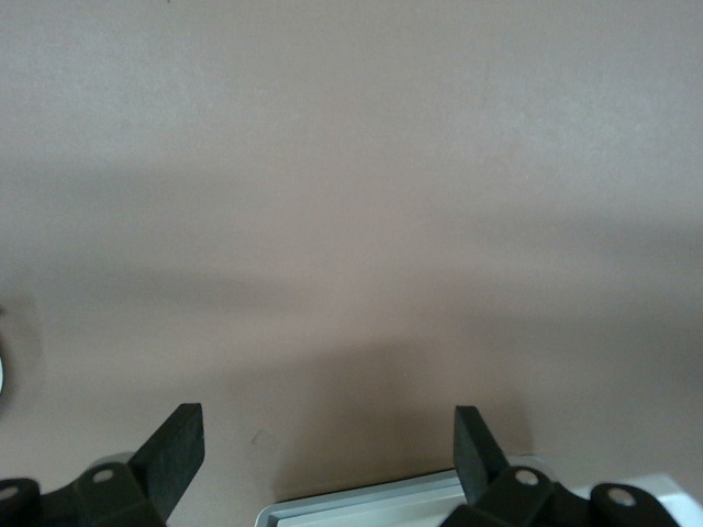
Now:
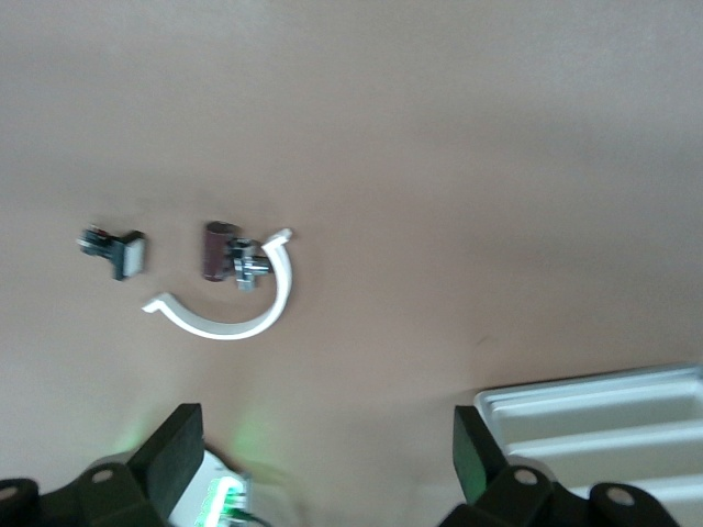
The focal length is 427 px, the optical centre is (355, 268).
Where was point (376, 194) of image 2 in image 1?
[85, 257]
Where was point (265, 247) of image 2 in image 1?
out of view
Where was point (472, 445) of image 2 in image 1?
on the gripper
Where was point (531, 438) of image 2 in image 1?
out of view
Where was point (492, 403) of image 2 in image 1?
[280, 521]
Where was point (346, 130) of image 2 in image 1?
[35, 182]
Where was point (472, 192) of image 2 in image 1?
[197, 251]
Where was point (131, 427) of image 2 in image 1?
out of view
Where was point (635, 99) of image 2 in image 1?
[357, 137]
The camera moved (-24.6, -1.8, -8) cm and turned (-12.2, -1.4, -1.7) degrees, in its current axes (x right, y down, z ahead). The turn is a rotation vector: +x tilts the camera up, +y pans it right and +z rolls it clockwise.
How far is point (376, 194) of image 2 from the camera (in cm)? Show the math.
In image 1: (85, 257)
Lens distortion: small
Without the rotation = (85, 257) rotated by (12.2, 1.4, 1.7) degrees = (93, 157)
Disparity in x = 93 - 376 = -283 px
Pixels from centre = 93 - 355 = -262 px
Depth = (focal length * move right - pixels from centre * move ahead) / disparity = (427 * (-24.6) - (-262) * (-8)) / (-283) = (-10504.2 - 2096) / (-283) = -12600.2 / (-283) = 44.5 cm
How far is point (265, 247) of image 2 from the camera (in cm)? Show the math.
In image 1: out of view, so can't triangulate
Depth: about 44.5 cm
